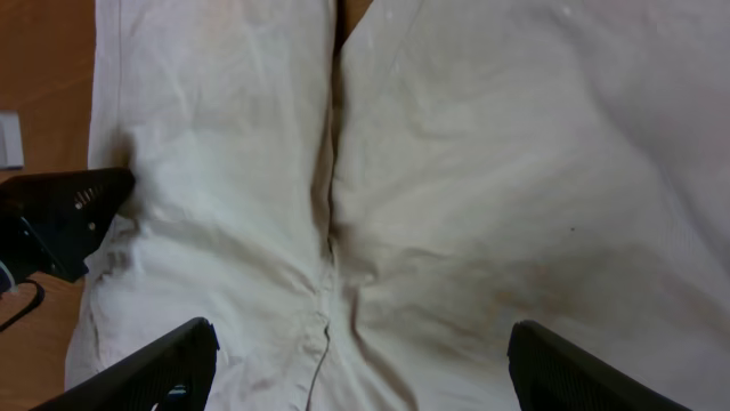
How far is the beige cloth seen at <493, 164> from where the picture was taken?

21.2 centimeters

